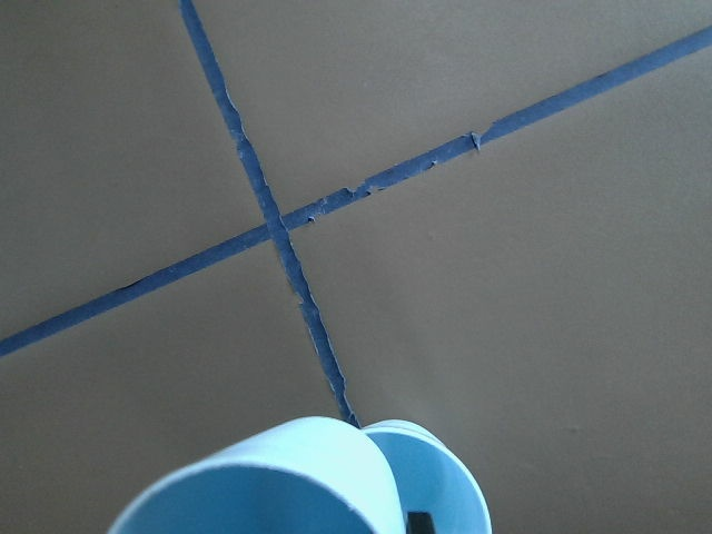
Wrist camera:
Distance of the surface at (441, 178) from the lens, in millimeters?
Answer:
291 millimeters.
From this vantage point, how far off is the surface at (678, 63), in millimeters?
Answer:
283 millimeters.
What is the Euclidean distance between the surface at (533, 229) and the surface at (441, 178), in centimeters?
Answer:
5.8 centimeters.
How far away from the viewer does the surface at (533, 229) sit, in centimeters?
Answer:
28.1 centimeters.
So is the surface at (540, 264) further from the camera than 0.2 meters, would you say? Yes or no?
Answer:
Yes.
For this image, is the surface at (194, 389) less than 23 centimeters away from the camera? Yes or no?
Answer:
No.
